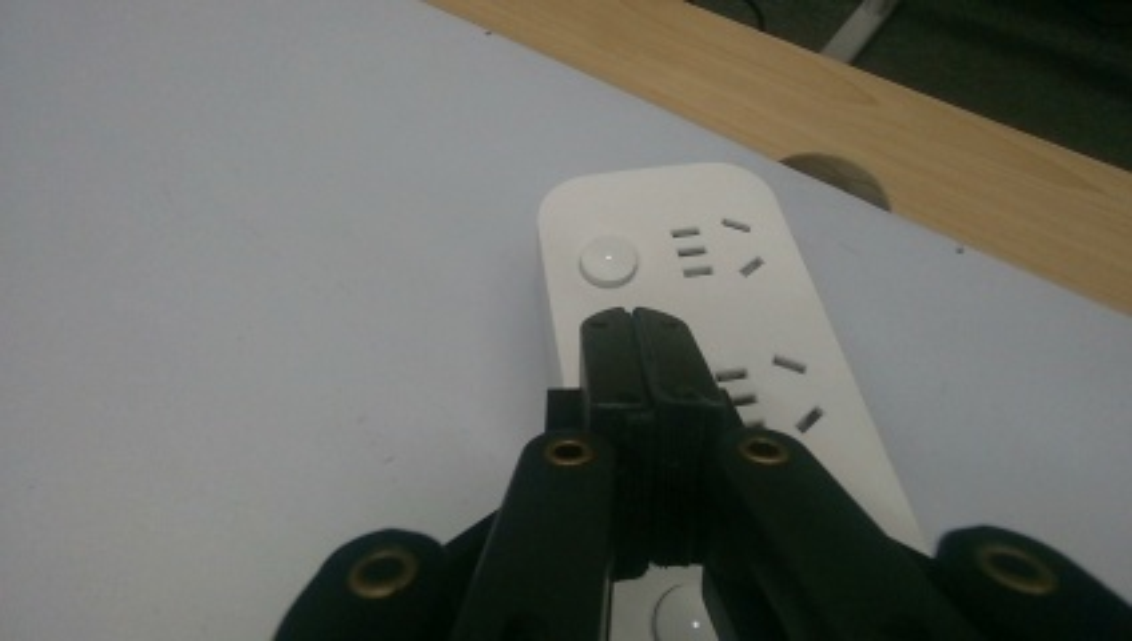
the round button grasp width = 1.4 cm
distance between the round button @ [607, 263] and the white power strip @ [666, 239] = 1.8 cm
